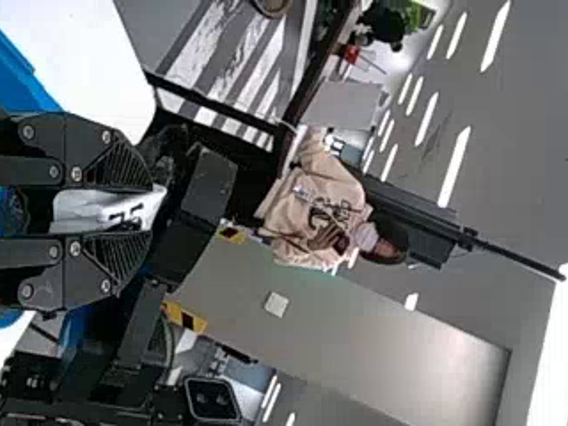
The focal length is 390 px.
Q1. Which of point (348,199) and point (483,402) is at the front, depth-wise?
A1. Point (348,199)

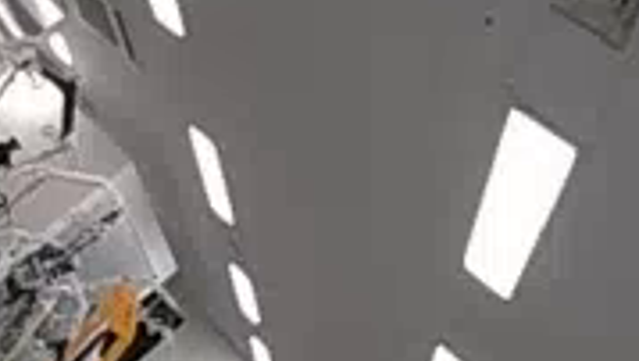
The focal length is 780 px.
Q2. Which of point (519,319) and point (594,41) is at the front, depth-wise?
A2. Point (594,41)

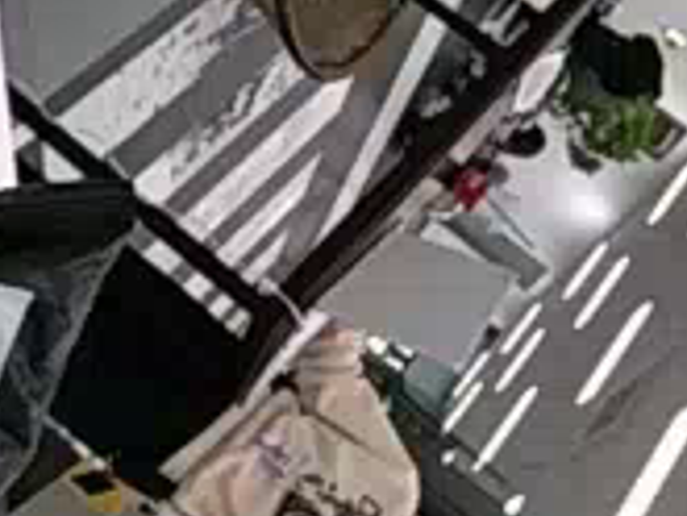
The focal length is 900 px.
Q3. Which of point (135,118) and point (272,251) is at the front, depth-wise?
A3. Point (135,118)

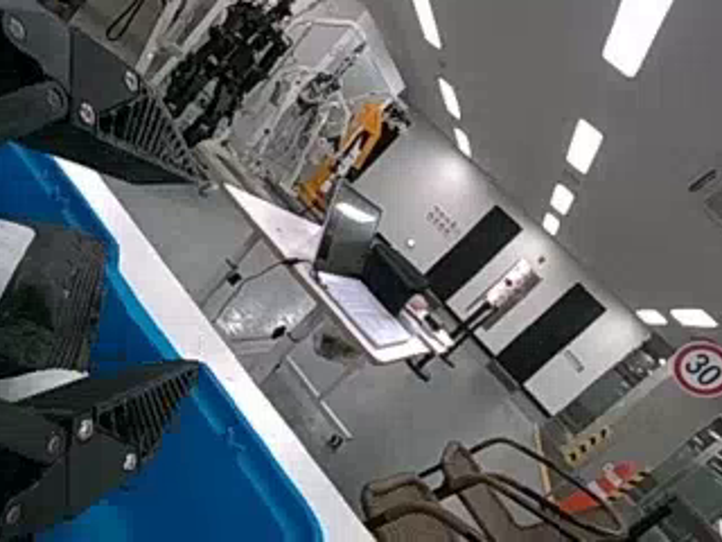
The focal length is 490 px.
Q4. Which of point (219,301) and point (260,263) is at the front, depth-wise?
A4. Point (219,301)

